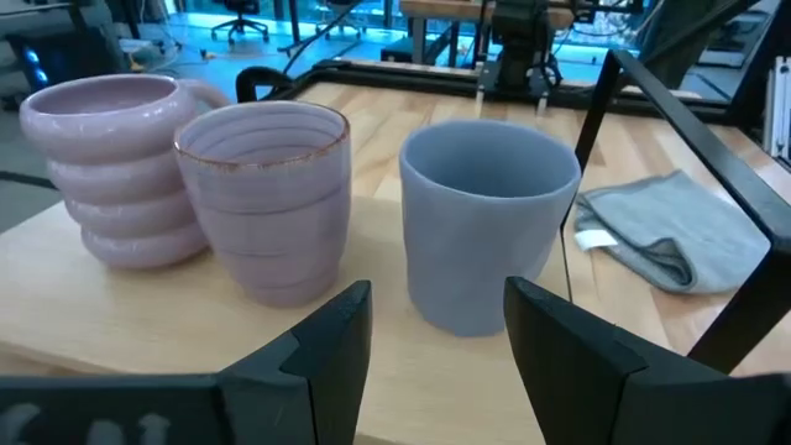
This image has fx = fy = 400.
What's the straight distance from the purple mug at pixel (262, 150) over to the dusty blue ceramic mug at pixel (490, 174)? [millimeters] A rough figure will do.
140 millimetres.
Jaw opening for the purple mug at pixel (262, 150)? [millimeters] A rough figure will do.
81 millimetres.
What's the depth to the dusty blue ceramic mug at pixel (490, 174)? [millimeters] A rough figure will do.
244 millimetres.
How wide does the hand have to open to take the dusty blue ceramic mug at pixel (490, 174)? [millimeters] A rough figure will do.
78 millimetres.
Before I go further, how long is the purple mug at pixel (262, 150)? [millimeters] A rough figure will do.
121 millimetres.
